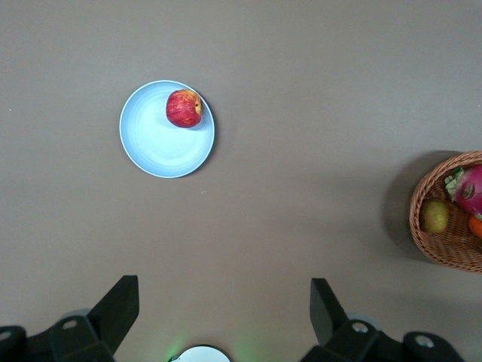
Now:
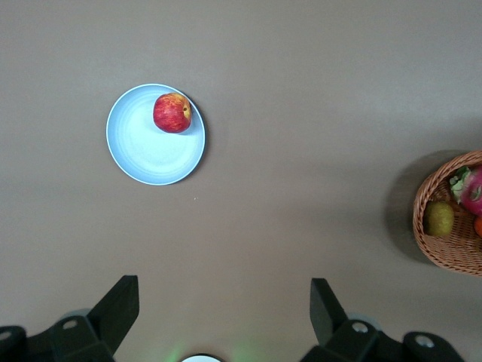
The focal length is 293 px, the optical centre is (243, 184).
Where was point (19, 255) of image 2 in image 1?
[27, 244]
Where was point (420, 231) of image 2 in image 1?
[416, 227]
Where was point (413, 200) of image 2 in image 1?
[410, 198]
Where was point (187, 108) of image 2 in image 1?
[198, 104]
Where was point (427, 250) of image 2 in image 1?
[422, 246]
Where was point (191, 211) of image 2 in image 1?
[198, 204]
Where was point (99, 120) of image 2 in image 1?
[112, 114]
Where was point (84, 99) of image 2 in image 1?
[98, 94]
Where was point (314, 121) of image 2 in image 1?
[318, 121]
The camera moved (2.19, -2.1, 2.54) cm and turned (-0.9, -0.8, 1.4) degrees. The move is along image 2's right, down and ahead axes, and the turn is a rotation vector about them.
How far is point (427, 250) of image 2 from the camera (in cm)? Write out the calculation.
Match in image 1: (422, 246)
Lens distortion: small
Corrected for the turn = (422, 246) rotated by (0.9, 0.8, -1.4) degrees = (429, 237)
Parallax in y = 237 - 250 = -13 px
Pixels from centre = 237 - 184 = 53 px
Depth = (focal length * move down - pixels from centre * move ahead) / parallax = (293 * (-2.1) - 53 * 2.54) / (-13) = (-615.3 - 134.62) / (-13) = -749.92 / (-13) = 57.7 cm
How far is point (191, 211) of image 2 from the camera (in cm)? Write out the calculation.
Match in image 1: (198, 204)
Lens distortion: small
Corrected for the turn = (198, 204) rotated by (0.9, 0.8, -1.4) degrees = (203, 200)
Parallax in x = 203 - 191 = 12 px
Pixels from centre = 203 - 243 = -40 px
Depth = (focal length * move right - pixels from centre * move ahead) / parallax = (293 * 2.19 - (-40) * 2.54) / 12 = (641.67 - (-101.6)) / 12 = 743.27 / 12 = 61.9 cm
